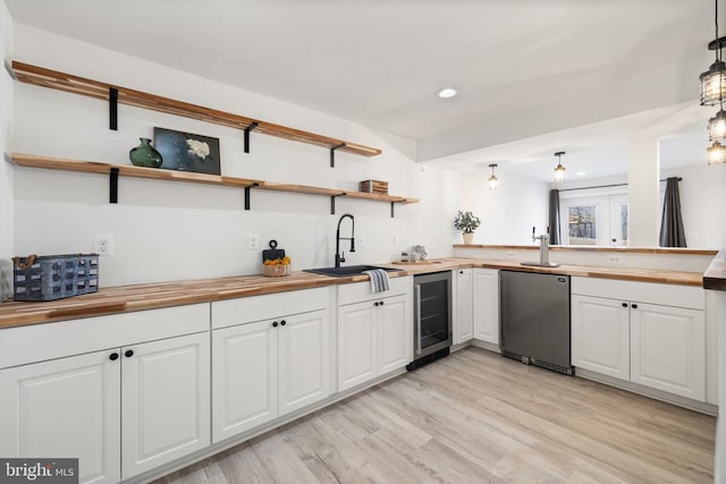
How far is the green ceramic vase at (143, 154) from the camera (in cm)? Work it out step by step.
Edges: (128, 155), (161, 155)
Physical size ≈ 19.8 cm
Apparent size = 161 − 128 = 33 px
Focal length ≈ 310 px
Depth = focal length × physical size / apparent size = 310 × 19.8 / 33 = 186.0 cm
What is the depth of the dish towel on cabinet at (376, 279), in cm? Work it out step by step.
Edges: (363, 273), (387, 273)
Physical size ≈ 18.6 cm
Apparent size = 387 − 363 = 24 px
Depth = focal length × physical size / apparent size = 310 × 18.6 / 24 = 240.2 cm
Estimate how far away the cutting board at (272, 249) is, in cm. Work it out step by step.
Edges: (261, 253), (285, 253)
Physical size ≈ 18.8 cm
Apparent size = 285 − 261 = 24 px
Depth = focal length × physical size / apparent size = 310 × 18.8 / 24 = 242.8 cm
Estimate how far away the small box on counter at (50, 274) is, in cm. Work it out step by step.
Edges: (13, 279), (99, 276)
Physical size ≈ 38.8 cm
Apparent size = √((99 − 13)² + (279 − 276)²) = 86 px
Depth = focal length × physical size / apparent size = 310 × 38.8 / 86 = 139.9 cm
